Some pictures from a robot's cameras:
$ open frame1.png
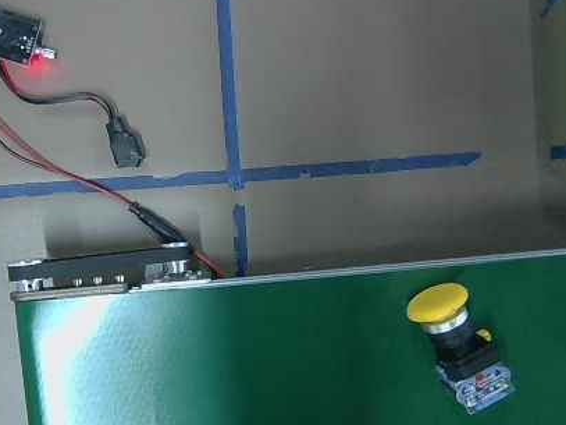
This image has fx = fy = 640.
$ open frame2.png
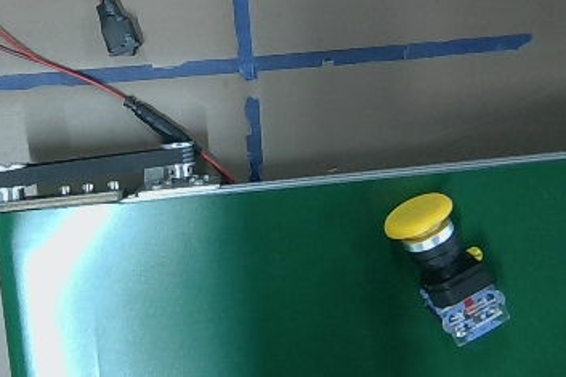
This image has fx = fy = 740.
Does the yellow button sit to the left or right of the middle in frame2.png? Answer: right
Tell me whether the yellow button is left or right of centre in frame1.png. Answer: right
